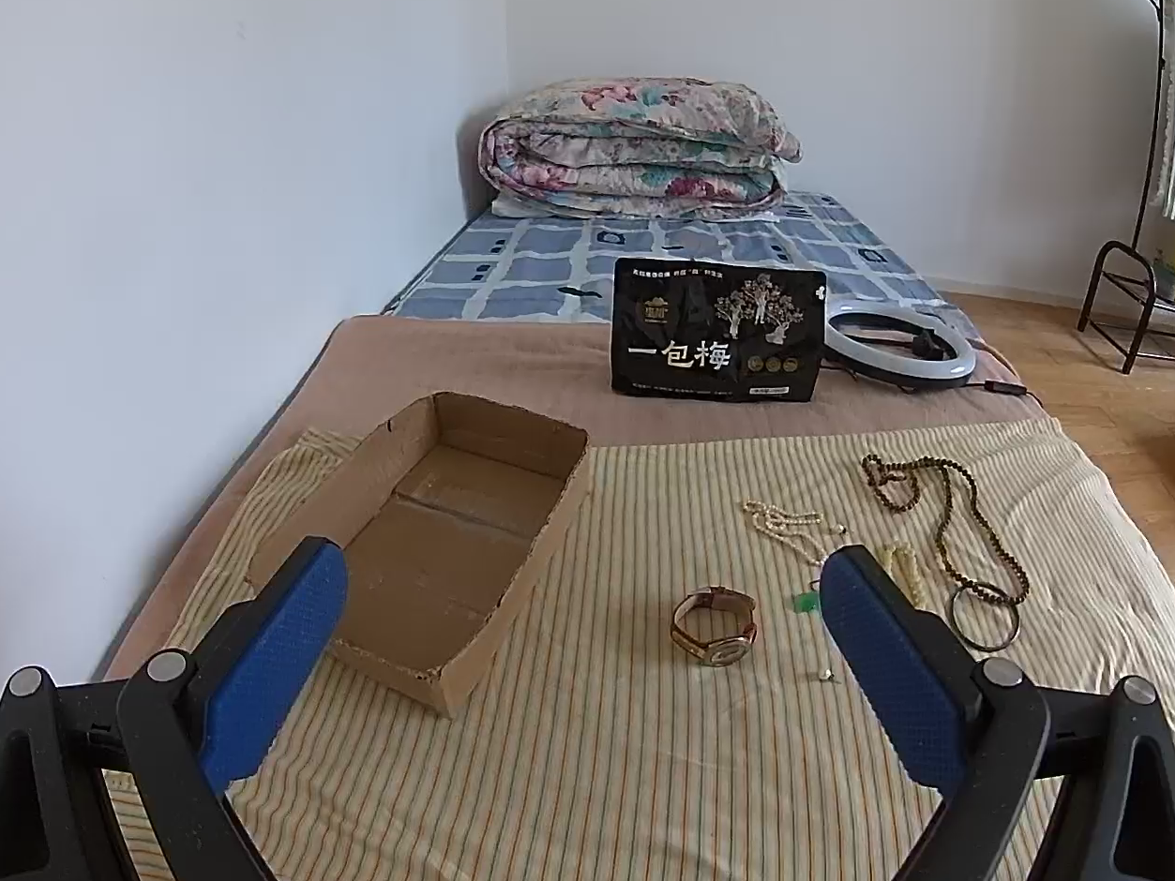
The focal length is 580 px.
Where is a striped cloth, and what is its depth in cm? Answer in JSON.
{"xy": [610, 778], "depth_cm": 28.9}
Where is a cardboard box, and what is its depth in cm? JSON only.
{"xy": [453, 503], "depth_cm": 48.5}
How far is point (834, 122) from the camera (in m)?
1.567
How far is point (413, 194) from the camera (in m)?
1.015
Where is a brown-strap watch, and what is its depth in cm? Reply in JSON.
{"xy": [724, 651], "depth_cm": 35.3}
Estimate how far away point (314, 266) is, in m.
0.699
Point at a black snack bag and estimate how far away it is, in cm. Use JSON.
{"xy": [698, 330], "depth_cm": 61.7}
